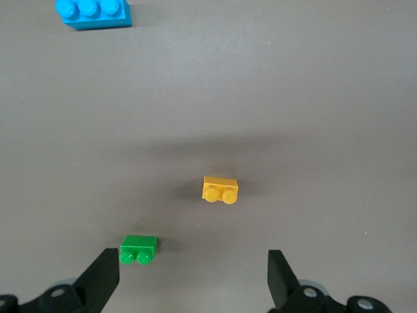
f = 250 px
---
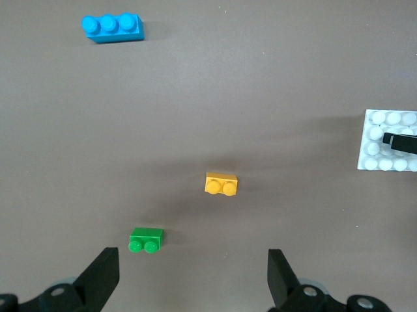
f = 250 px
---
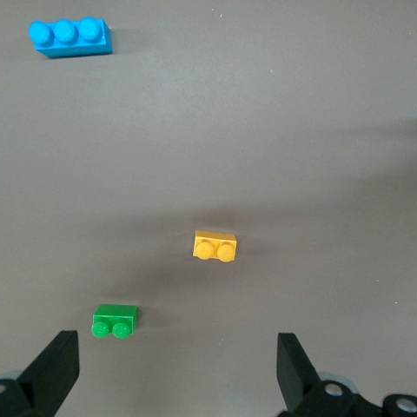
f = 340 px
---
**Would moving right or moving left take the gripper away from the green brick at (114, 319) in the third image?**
Right.

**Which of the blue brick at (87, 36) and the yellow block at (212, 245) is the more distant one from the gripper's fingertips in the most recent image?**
The blue brick.

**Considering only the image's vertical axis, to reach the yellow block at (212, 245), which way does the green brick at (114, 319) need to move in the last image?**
Up.

